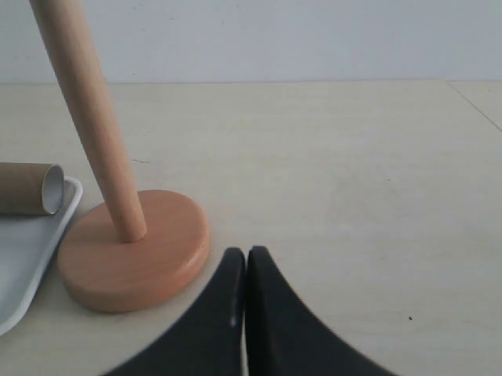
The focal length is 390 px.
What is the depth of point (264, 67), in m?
0.651
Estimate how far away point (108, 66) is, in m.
0.647
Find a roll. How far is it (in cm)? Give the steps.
Location: (32, 188)
Edge pixels: (31, 213), (32, 163)
Size in pixels = √((32 - 31)² + (213 - 163)²) = 50 px
Actual size ≈ 4.7 cm
Distance = focal length × actual size / size in pixels = 390 × 4.7 / 50 = 36.7 cm
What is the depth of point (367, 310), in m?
0.298
